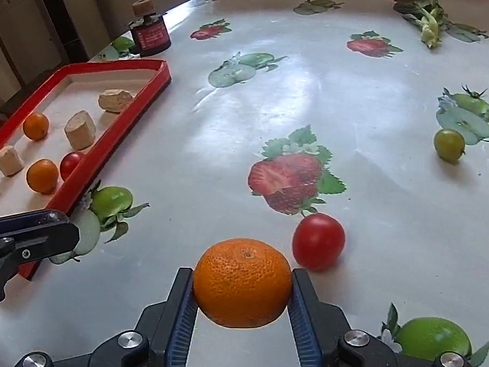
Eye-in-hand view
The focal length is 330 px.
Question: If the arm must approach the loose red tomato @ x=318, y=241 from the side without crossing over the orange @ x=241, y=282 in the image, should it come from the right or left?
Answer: right

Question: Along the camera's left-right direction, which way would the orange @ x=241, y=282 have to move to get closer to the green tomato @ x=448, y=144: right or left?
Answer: right

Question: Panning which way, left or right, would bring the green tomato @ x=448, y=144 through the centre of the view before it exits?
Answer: right

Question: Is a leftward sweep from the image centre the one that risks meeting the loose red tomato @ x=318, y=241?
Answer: no

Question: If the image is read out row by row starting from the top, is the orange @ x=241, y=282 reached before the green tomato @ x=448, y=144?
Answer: no

